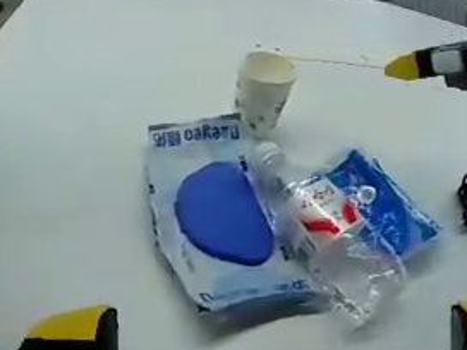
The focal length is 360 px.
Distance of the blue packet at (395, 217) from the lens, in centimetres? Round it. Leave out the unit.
34
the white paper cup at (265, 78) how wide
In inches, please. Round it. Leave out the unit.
2
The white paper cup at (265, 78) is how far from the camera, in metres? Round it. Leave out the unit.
0.37
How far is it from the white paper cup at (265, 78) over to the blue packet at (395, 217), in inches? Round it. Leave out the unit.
8
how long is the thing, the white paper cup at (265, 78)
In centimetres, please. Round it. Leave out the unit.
9
